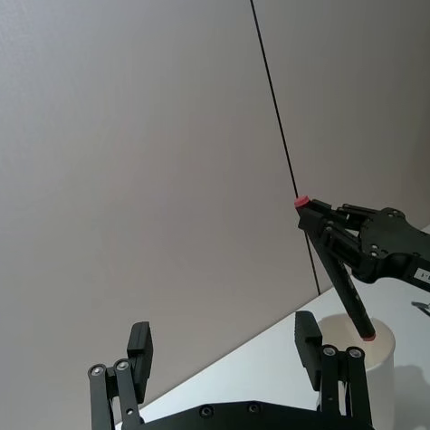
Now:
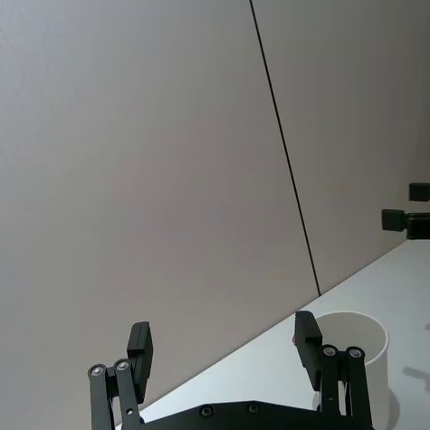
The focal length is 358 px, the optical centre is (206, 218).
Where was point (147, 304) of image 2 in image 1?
[147, 303]
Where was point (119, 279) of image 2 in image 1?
[119, 278]
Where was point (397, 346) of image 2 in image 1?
[398, 344]
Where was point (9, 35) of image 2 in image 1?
[9, 33]
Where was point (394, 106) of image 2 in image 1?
[393, 105]
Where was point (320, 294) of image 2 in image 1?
[319, 293]
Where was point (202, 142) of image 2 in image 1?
[202, 141]
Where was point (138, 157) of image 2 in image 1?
[139, 156]
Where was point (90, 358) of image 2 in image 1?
[91, 357]
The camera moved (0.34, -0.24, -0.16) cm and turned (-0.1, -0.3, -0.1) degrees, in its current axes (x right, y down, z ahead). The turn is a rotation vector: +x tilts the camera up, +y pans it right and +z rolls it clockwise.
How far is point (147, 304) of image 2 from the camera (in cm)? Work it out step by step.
In image 1: (147, 303)
Lens distortion: small
Corrected for the turn = (147, 303) rotated by (0.1, 0.3, 0.1) degrees = (149, 302)
Parallax in x = 149 - 147 = 2 px, too small to triangulate
Estimated depth ≈ 50.5 cm
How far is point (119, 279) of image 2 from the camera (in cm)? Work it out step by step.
In image 1: (119, 278)
Lens distortion: small
Corrected for the turn = (119, 278) rotated by (0.1, 0.3, 0.1) degrees = (121, 277)
Parallax in x = 121 - 119 = 2 px, too small to triangulate
Estimated depth ≈ 48.0 cm
